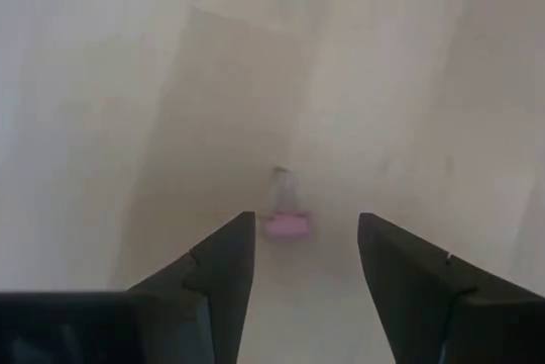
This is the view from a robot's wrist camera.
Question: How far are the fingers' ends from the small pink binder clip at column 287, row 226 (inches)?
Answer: 0.4 in

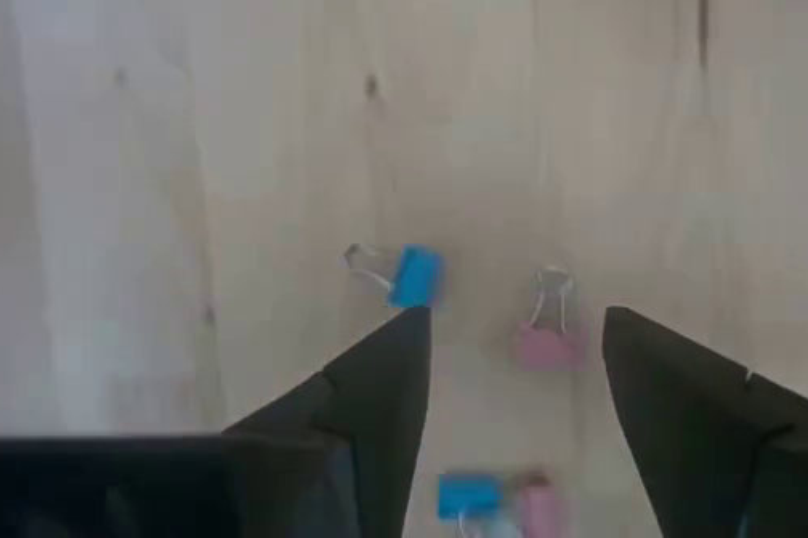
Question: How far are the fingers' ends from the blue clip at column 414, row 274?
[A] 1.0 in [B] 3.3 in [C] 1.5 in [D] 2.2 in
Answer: [C] 1.5 in

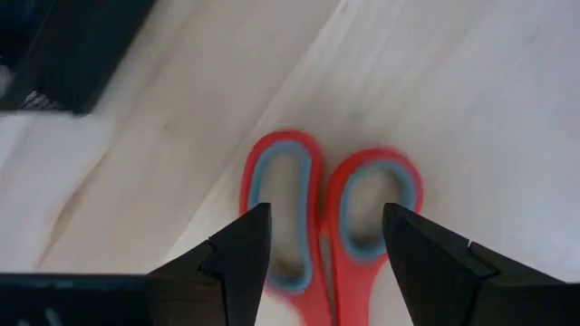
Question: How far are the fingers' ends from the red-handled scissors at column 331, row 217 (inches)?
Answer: 0.6 in

